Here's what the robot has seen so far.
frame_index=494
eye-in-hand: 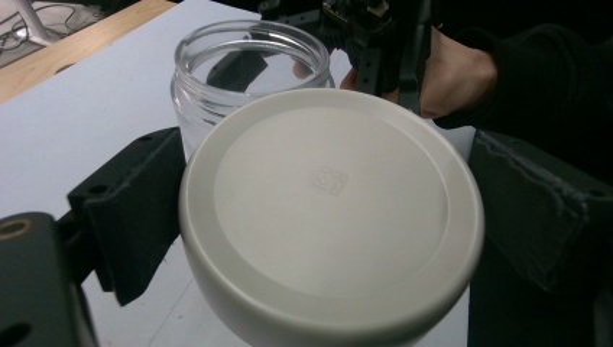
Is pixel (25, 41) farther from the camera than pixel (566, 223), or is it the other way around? Pixel (25, 41)
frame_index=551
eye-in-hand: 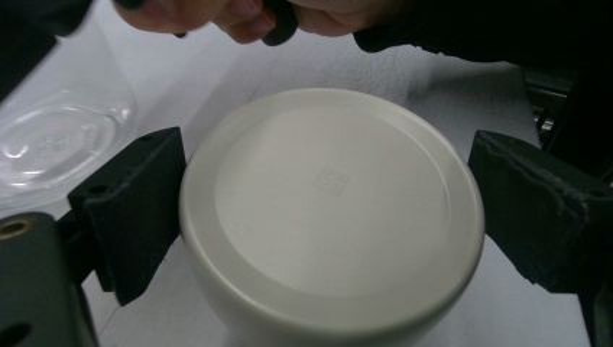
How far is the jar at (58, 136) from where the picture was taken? Roughly 19.4 centimetres
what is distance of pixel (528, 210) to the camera Roughly 6.9 centimetres
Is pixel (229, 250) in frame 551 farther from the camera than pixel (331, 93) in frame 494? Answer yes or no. No
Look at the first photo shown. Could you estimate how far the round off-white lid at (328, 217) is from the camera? Roughly 7.7 centimetres
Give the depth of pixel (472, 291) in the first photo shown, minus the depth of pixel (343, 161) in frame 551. 16.0 centimetres
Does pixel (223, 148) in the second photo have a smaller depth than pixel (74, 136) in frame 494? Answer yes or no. Yes
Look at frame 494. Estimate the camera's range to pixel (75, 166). Roughly 29.7 centimetres
